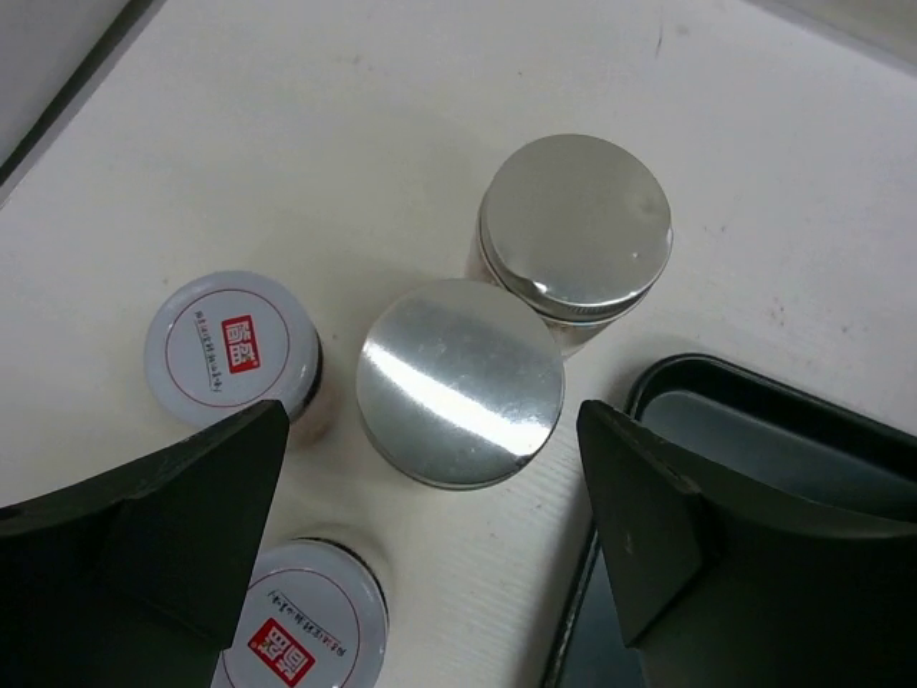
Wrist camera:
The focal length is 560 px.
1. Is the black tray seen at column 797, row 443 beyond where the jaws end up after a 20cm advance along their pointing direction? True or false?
false
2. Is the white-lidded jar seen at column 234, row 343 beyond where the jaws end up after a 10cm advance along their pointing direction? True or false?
false
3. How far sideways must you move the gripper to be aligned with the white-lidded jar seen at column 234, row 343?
7.3cm to the left
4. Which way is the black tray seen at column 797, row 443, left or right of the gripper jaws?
right
